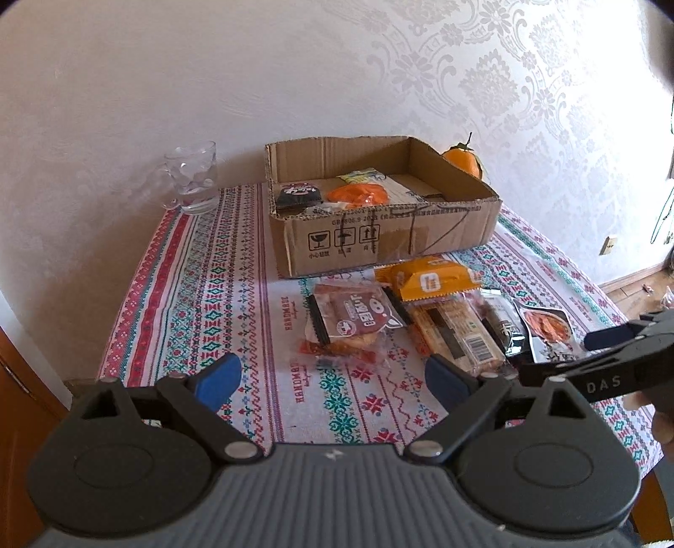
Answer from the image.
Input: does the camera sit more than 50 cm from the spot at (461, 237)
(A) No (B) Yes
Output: (A) No
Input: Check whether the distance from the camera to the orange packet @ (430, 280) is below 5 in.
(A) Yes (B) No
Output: (B) No
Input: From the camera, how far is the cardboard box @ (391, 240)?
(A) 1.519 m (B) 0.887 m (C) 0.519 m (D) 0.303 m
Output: (D) 0.303 m
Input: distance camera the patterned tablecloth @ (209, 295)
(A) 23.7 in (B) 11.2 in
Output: (B) 11.2 in
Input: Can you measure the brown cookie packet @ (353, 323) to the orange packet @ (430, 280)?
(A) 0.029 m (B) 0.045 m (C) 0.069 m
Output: (C) 0.069 m
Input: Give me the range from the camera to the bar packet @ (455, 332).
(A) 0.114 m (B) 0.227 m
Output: (B) 0.227 m
